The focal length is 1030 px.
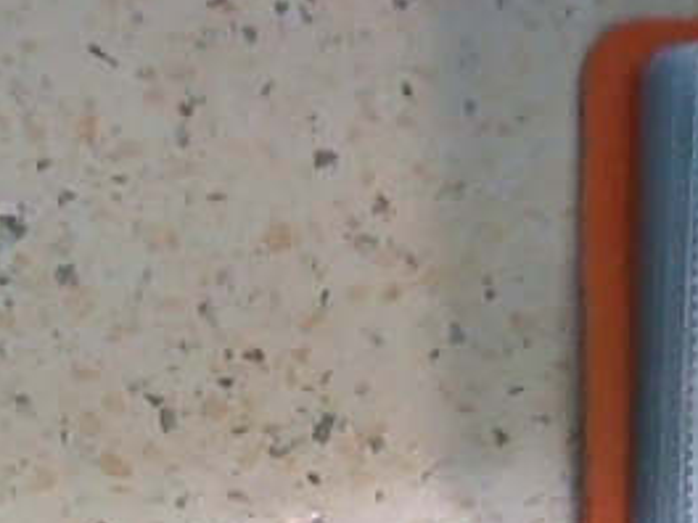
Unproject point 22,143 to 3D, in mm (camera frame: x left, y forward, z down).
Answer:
(40, 129, -15)

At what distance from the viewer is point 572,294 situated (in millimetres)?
137

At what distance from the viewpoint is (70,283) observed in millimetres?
132

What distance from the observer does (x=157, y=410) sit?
135mm

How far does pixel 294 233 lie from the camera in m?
0.133

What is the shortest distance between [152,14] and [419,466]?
0.223 feet

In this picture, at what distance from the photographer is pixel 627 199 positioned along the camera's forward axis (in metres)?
0.134

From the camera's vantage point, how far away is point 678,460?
0.133m

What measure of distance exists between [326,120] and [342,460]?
4.5 cm

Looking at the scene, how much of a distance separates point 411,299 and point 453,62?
0.031m

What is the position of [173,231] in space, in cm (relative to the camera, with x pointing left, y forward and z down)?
(2.2, 13.2, -0.4)

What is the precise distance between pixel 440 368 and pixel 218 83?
4.7cm

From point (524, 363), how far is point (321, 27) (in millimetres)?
52

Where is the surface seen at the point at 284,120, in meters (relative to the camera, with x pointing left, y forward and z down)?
(0.008, 0.131, -0.018)

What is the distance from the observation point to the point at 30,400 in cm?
13.4

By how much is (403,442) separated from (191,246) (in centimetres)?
3.8

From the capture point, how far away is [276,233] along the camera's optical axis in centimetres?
13.3

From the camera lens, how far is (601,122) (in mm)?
133
